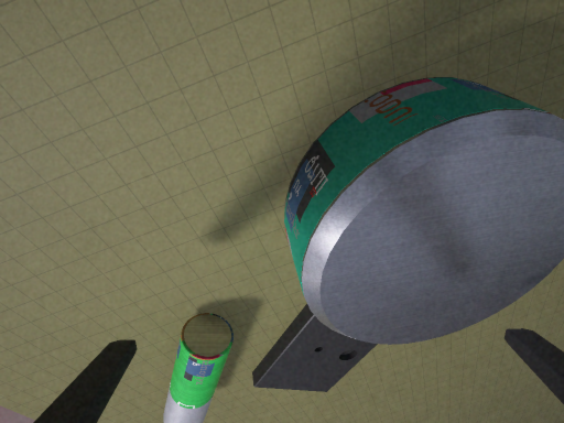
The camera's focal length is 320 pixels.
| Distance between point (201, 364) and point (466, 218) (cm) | 10.5 |
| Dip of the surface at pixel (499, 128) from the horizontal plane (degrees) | 45 |
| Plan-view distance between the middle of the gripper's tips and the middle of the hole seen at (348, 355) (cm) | 7.7 |
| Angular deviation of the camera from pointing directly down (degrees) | 38 |
